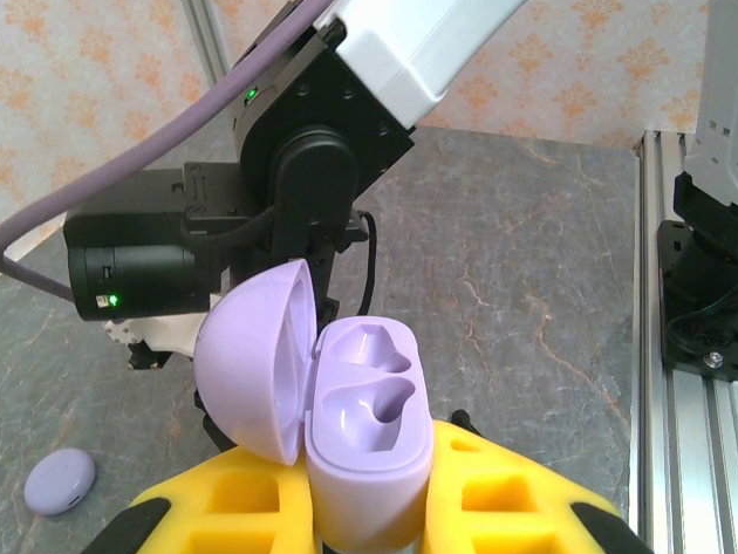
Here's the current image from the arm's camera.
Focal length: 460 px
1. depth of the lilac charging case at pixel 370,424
3.0 inches
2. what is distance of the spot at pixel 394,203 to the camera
23.3 inches
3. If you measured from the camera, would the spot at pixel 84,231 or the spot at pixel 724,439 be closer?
the spot at pixel 84,231
